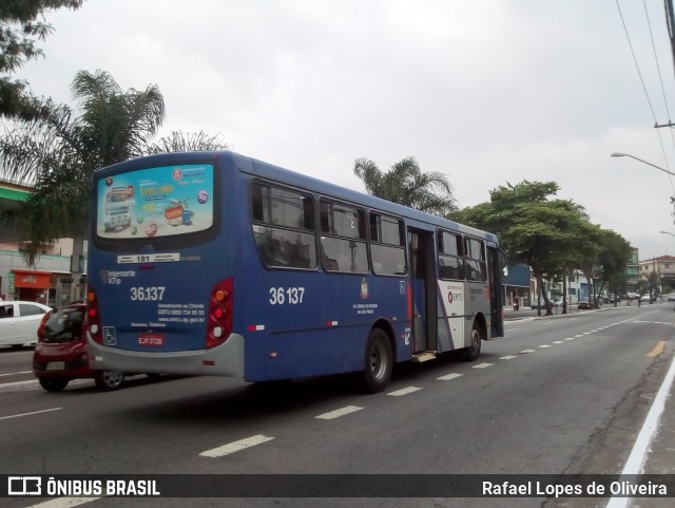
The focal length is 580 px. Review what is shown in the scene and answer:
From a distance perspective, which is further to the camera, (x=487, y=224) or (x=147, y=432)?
(x=487, y=224)

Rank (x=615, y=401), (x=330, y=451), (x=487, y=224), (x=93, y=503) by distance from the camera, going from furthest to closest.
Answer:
(x=487, y=224), (x=615, y=401), (x=330, y=451), (x=93, y=503)

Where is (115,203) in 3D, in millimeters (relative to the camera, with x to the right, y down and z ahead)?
(-2870, -654, 7527)

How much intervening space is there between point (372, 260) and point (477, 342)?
585 centimetres

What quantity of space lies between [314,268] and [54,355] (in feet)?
17.0

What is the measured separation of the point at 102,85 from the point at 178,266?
14.0m

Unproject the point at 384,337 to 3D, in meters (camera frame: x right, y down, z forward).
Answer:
(0.76, 1.35, 9.47)

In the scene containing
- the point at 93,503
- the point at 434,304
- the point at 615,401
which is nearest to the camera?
the point at 93,503

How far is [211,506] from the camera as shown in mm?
4410

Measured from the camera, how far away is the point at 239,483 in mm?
4914

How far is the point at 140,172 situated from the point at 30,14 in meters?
6.22

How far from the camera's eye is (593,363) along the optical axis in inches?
551

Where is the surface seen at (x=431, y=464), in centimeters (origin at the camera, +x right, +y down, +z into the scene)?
(91, 202, 561)

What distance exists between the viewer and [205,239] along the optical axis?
6754 mm

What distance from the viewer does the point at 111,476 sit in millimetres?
5074

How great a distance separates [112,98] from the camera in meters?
18.2

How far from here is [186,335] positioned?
6.74 metres

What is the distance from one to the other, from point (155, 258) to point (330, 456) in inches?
125

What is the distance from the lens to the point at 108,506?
440cm

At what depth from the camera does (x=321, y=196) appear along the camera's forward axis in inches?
320

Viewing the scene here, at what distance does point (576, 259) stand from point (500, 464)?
3939 cm

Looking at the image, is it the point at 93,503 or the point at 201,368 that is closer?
the point at 93,503
